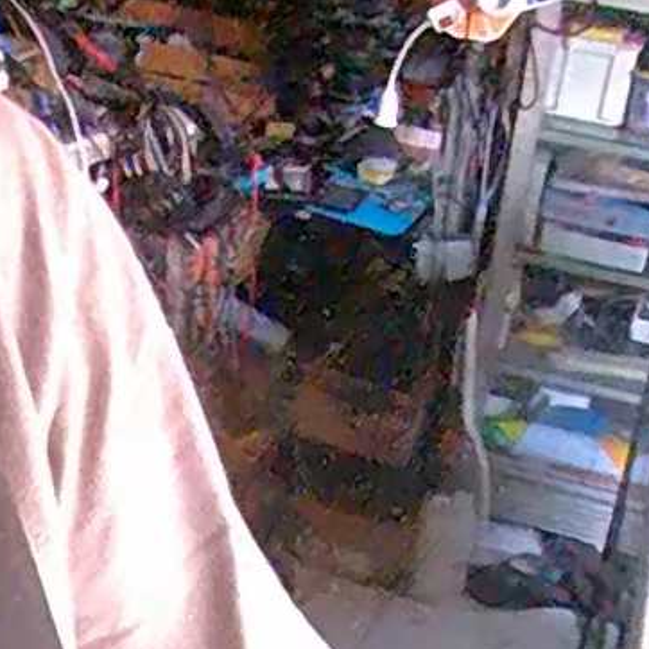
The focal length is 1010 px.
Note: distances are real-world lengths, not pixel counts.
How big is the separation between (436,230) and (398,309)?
0.17 m

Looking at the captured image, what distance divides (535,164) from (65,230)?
1724mm

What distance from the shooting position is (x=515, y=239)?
2018mm

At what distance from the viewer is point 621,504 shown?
1940 mm

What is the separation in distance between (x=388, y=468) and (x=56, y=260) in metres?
1.68

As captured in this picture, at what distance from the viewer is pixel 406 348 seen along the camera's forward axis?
6.080 feet

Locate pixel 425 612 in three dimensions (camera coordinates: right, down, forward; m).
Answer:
(0.174, 0.488, 1.765)

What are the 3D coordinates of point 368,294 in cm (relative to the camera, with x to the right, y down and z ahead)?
(8.0, -5.5, 184.0)

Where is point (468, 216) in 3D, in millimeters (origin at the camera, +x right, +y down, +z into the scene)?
(249, -187, 1725)

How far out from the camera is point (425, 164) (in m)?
1.76

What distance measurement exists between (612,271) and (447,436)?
44.7 centimetres

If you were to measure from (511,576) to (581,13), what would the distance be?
1094mm

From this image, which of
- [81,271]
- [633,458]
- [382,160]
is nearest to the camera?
[81,271]

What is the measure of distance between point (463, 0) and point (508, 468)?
1030mm

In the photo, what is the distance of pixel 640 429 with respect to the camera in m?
1.89

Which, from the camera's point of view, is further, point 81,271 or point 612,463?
point 612,463

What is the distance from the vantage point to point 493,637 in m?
1.75

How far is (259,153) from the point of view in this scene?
1783mm

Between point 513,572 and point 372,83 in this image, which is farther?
point 513,572

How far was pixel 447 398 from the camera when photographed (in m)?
1.86

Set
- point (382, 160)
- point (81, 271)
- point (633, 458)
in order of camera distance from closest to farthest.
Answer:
point (81, 271), point (382, 160), point (633, 458)

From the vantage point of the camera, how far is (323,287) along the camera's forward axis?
1.85 meters
